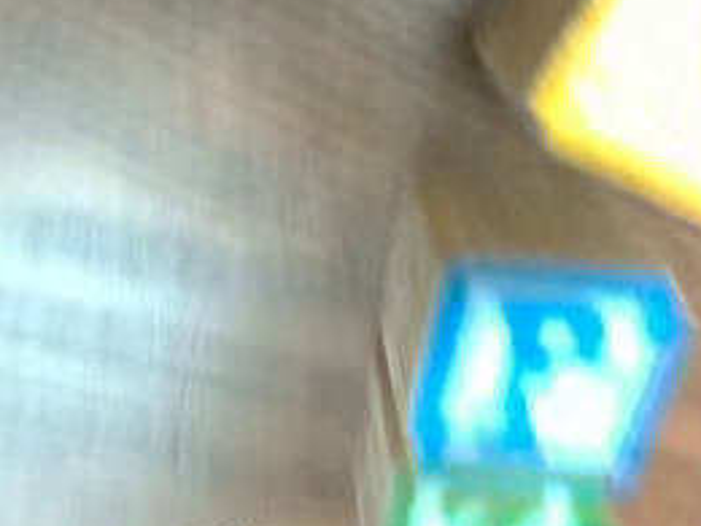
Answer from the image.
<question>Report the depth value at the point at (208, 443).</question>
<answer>0.147 m</answer>
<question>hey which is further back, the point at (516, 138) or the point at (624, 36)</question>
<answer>The point at (516, 138)</answer>
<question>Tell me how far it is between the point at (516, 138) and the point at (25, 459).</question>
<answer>0.097 m</answer>
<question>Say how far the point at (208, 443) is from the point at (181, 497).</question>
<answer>0.014 m</answer>
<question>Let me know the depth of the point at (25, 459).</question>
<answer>0.146 m</answer>
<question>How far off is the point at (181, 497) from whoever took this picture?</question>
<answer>0.153 m</answer>
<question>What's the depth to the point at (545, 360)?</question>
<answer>0.112 m</answer>
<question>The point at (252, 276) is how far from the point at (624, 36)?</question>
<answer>0.065 m</answer>
